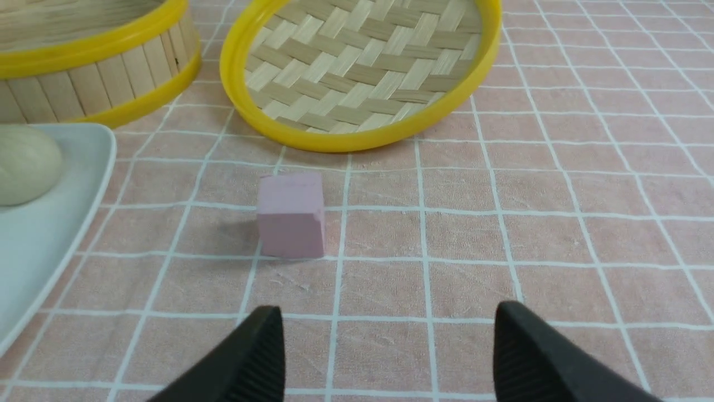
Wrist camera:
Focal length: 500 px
Operator: In image coordinates where y increases downward, which object has the smaller y value: the shallow yellow-rimmed woven disc @ (x=360, y=65) or the small pink cube @ (x=291, y=199)?
Robot: the shallow yellow-rimmed woven disc
Operator: For a narrow frame that holds only half the photo, left or right, which half should go in so the part of the white plate @ (x=43, y=225) is excluded?
Robot: right
Operator: For the white plate @ (x=43, y=225) to come late in a sideways sweep across the picture, which side should the sweep start on, left or right?
Robot: right
Operator: If the camera pans right, will the steamer basket @ (x=100, y=56) drift toward the middle of the frame?
Robot: no
